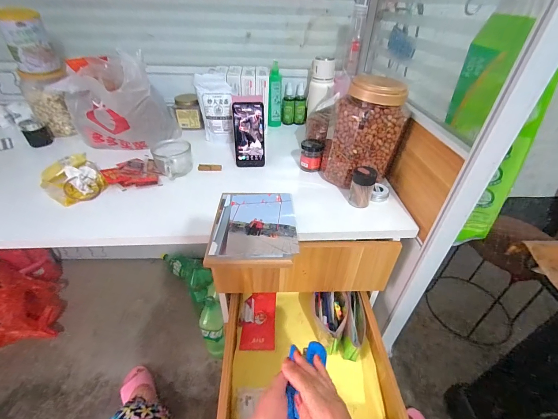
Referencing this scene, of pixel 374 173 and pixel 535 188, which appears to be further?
pixel 535 188

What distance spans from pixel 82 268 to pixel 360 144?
1413 mm

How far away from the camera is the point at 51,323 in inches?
43.73

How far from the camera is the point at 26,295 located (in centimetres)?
110.4

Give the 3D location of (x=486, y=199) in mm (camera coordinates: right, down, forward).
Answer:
(372, -18, 486)

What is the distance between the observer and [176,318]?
1.210 meters

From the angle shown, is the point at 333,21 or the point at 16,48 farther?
the point at 333,21

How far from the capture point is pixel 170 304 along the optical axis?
1.264 m

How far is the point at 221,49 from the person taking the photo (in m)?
0.923

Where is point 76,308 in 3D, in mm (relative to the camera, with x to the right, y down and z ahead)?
(-901, 440, 1205)

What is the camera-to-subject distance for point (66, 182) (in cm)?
60.3

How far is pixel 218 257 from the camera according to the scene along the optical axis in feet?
1.510

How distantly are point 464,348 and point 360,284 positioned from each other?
885 millimetres

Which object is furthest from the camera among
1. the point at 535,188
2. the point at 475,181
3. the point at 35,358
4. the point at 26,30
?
the point at 535,188

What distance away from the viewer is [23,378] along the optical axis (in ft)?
3.206

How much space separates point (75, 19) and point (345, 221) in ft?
3.092

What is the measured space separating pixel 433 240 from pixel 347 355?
34.2 cm

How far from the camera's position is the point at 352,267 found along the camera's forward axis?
1.963 ft

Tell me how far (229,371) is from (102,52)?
0.979 metres

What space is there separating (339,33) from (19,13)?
2.897 feet

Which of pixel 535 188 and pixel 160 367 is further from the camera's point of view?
pixel 535 188

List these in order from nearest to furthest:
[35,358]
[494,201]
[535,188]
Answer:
[494,201] → [35,358] → [535,188]

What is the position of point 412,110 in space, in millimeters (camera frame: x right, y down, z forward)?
(285, -210, 578)
